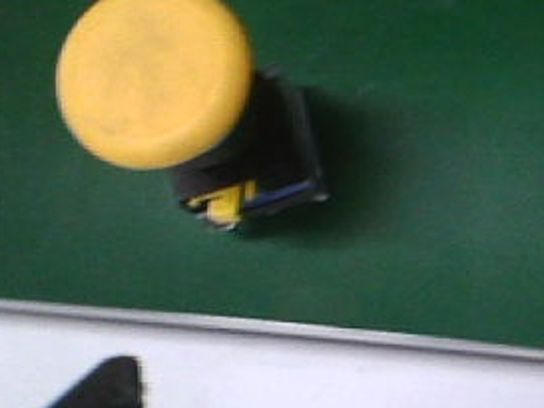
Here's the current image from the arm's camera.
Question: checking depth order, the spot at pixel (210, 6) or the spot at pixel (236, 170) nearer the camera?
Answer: the spot at pixel (210, 6)

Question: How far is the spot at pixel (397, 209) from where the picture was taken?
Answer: 25 cm

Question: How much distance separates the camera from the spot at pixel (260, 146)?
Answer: 23 cm

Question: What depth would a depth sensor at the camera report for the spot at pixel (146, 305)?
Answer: 26 cm

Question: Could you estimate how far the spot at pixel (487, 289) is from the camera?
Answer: 24 cm

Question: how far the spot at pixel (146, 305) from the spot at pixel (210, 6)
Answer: 10 cm

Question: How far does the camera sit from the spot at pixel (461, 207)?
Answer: 24 cm

